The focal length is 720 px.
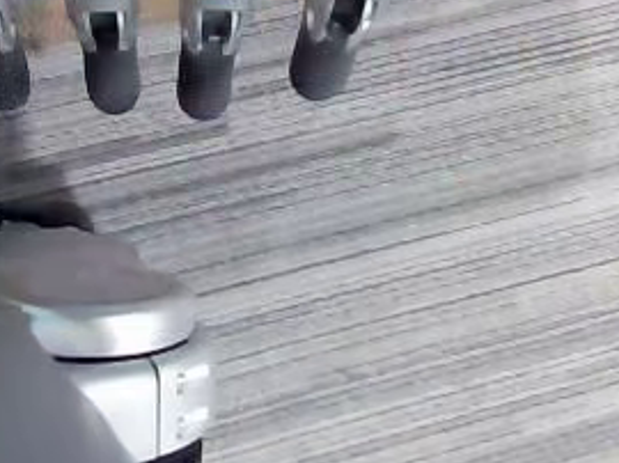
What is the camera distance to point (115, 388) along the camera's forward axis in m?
0.295

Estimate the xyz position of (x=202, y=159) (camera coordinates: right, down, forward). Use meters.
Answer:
(-0.090, -0.062, 0.623)

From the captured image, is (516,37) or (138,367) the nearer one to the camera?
(138,367)

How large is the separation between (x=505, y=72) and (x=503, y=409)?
0.988 ft

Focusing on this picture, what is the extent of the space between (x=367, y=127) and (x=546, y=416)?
30.6cm

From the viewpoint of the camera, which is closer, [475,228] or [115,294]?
[115,294]

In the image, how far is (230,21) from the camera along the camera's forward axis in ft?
0.541

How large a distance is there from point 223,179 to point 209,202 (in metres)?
0.023

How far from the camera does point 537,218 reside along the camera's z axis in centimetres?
72.8

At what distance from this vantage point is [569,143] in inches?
28.85

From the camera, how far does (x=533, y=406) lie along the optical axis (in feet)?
2.420

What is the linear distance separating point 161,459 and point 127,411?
30 mm

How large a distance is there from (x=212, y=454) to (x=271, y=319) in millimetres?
128

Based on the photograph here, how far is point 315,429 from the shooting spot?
67.2 centimetres

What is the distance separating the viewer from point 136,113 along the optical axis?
0.600 m

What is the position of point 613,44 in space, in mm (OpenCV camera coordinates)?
(264, -171, 741)

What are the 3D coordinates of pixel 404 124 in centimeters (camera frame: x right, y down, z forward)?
(8.0, -9.5, 68.1)

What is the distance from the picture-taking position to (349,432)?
0.683m

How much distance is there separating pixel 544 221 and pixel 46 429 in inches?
24.47

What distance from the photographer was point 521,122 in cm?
71.7
